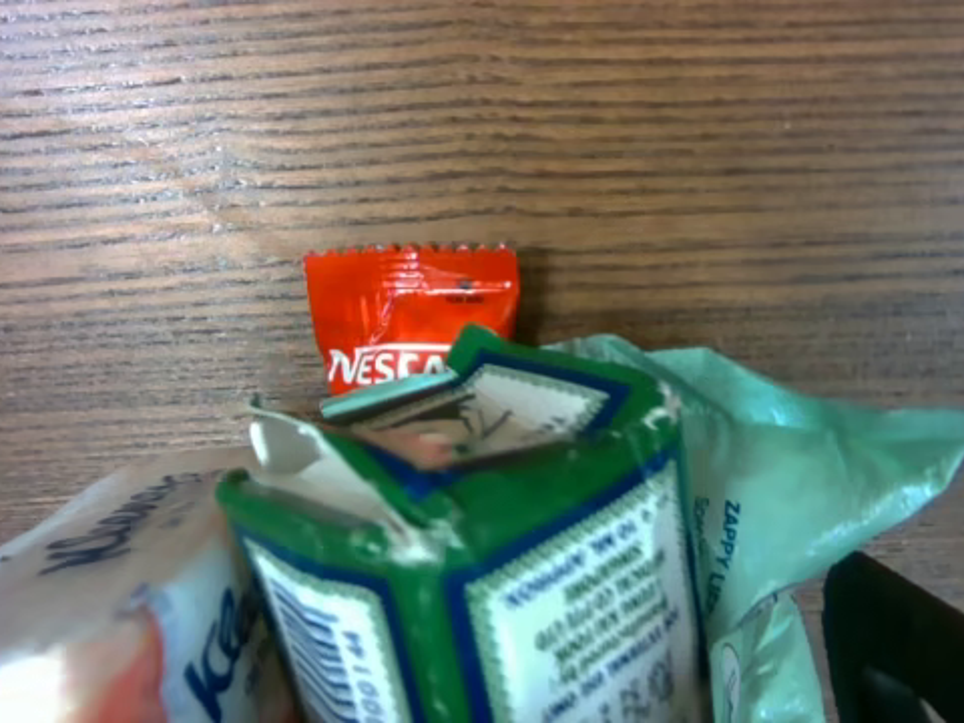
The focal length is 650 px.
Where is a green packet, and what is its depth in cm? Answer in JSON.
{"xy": [460, 523], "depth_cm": 4.7}
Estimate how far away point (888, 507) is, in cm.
7.2
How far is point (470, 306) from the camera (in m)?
0.104
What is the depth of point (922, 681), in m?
0.067
